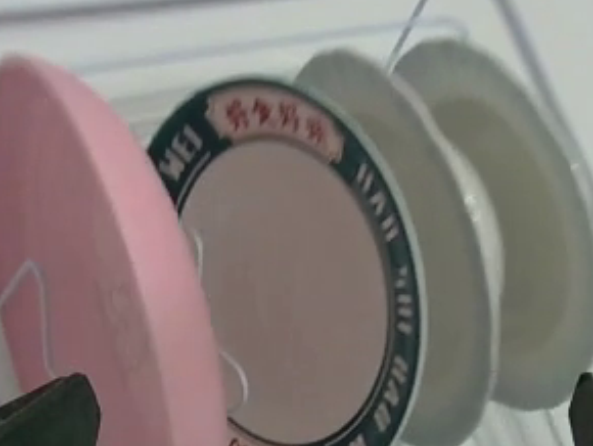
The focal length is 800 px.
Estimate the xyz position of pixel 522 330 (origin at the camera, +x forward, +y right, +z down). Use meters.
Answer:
(0.351, 0.102, 0.048)

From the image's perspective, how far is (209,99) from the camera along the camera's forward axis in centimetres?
34.6

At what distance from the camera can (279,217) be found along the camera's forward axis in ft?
1.102

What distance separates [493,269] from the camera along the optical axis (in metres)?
0.281

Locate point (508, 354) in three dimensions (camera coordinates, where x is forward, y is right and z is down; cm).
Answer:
(36.7, 10.0, 6.2)

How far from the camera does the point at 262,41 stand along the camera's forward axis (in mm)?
504

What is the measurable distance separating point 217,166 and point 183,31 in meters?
0.163

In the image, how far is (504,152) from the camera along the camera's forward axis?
33.1 centimetres

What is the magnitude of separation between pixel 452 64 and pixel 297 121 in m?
0.079

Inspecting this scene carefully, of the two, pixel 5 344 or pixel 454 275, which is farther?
pixel 5 344

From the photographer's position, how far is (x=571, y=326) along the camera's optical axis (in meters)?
0.321

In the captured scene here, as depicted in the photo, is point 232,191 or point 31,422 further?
point 232,191

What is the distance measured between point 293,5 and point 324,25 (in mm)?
23

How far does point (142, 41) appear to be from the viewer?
477mm

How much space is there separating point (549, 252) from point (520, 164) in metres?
0.038

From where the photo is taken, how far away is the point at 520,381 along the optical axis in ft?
1.198

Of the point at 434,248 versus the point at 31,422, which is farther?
the point at 434,248
